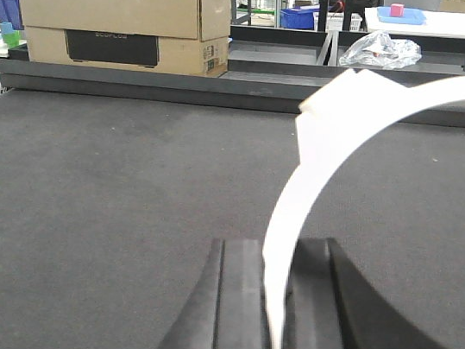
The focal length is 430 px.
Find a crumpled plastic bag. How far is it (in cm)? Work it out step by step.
Position in the image: (382, 47)
Edges: (349, 47), (421, 52)
Size in the image = √((421 - 349)² + (52 - 47)²) = 72 px
Actual size ≈ 28.1 cm
Distance from the camera = focal length · actual size / size in the image = 430 · 28.1 / 72 = 167.8 cm
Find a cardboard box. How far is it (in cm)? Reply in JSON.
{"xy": [120, 17], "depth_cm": 102.7}
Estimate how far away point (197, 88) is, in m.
1.042
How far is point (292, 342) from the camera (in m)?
0.081
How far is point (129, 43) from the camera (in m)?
1.065
